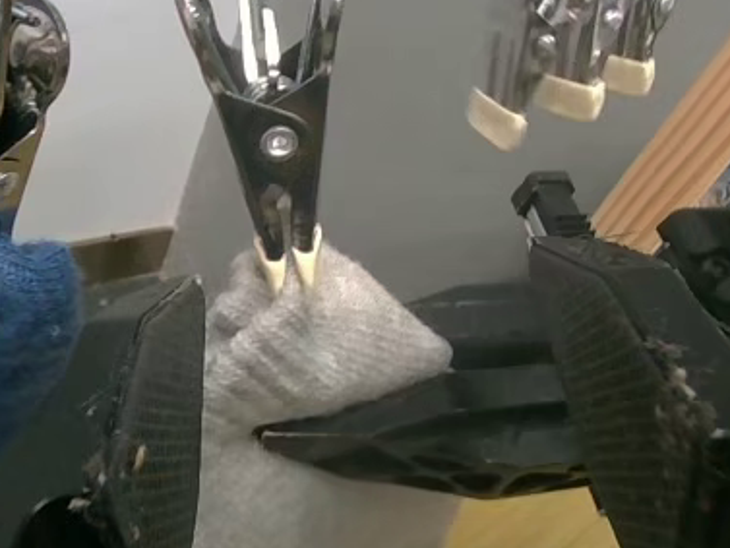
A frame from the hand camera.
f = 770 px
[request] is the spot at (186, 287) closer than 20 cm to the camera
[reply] yes
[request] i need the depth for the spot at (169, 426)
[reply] 8.1 cm
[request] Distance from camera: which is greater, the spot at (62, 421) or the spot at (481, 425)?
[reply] the spot at (481, 425)
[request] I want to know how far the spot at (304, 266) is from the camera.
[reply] 12.0 cm
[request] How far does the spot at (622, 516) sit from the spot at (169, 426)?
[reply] 4.9 cm
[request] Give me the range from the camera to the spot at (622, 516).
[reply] 8.2 cm
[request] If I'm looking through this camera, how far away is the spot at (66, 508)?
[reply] 6.3 cm
